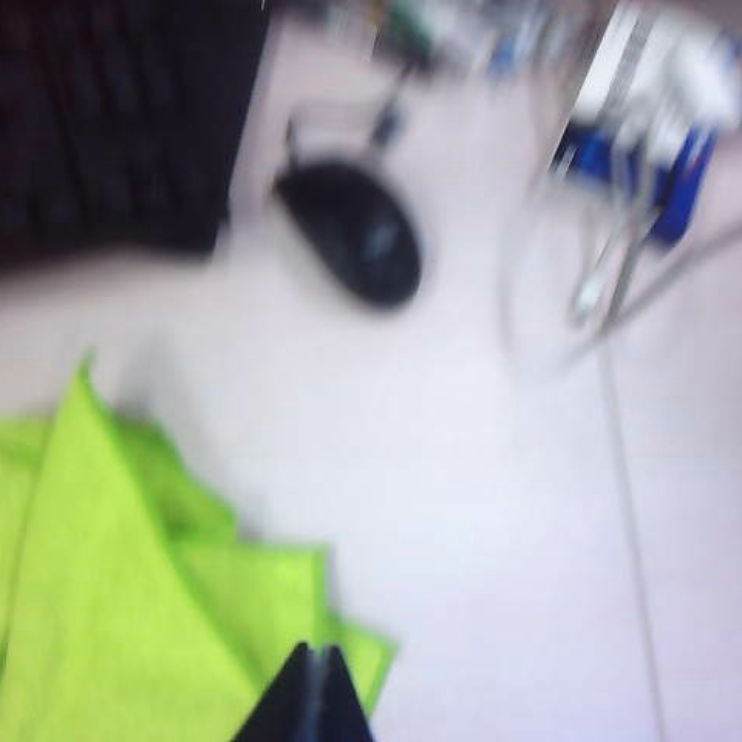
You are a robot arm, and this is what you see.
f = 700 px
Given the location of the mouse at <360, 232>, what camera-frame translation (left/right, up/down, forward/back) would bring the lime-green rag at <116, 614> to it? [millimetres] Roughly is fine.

Right: 100 millimetres / up: 180 millimetres / forward: 92 millimetres

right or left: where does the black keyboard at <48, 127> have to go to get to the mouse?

Right

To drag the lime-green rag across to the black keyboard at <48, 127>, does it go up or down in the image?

Up

